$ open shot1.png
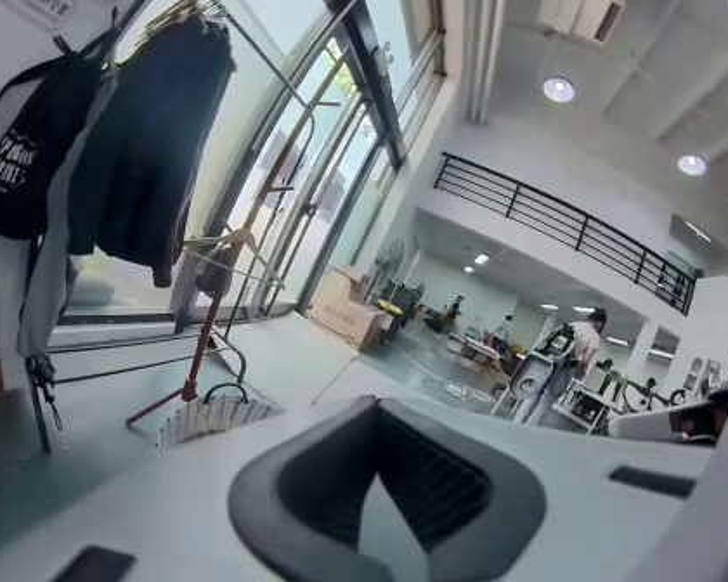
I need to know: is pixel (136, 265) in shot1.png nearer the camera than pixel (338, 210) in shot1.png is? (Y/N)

Y.

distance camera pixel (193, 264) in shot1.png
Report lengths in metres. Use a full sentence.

Pixel (193, 264) in shot1.png has a depth from the camera of 1.43 m.

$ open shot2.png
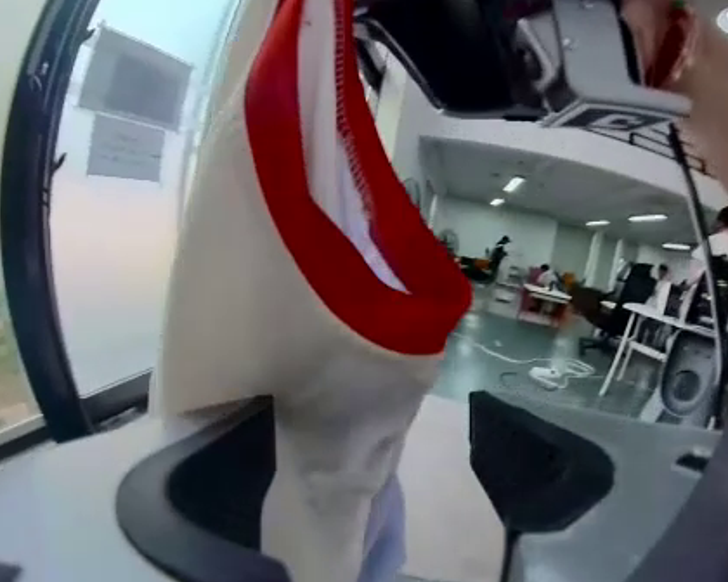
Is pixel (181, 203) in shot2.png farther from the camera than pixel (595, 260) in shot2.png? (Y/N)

N.

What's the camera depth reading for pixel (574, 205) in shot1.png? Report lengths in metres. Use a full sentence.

Pixel (574, 205) in shot1.png sits 4.14 m from the camera.

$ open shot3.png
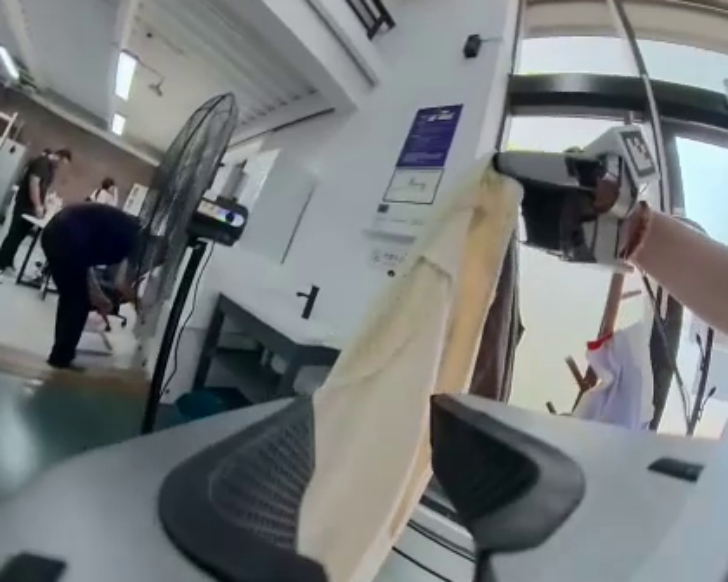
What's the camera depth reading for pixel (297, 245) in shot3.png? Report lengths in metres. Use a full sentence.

Measured from the camera, pixel (297, 245) in shot3.png is 1.71 m away.

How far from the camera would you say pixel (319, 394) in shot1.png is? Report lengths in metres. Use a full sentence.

Pixel (319, 394) in shot1.png appears at a camera distance of 1.71 m.

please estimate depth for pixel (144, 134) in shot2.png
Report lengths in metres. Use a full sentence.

From the lens, pixel (144, 134) in shot2.png is about 0.74 m away.

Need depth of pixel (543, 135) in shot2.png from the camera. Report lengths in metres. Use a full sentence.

From the lens, pixel (543, 135) in shot2.png is about 2.85 m away.

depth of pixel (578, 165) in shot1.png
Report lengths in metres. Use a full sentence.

The camera is separated from pixel (578, 165) in shot1.png by 4.10 m.

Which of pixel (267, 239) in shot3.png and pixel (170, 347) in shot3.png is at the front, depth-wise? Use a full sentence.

Comparing pixel (267, 239) in shot3.png and pixel (170, 347) in shot3.png, the smaller distance from the camera belongs to pixel (170, 347) in shot3.png.

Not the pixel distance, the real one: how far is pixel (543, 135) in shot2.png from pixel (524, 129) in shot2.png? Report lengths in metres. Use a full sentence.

Pixel (524, 129) in shot2.png lies at a distance from pixel (543, 135) in shot2.png of about 0.29 m.

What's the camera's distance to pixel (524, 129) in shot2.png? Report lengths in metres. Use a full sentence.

Pixel (524, 129) in shot2.png has a depth from the camera of 2.92 m.

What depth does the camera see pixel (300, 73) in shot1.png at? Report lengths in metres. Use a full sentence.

Looking through the camera, pixel (300, 73) in shot1.png is about 1.30 m away.

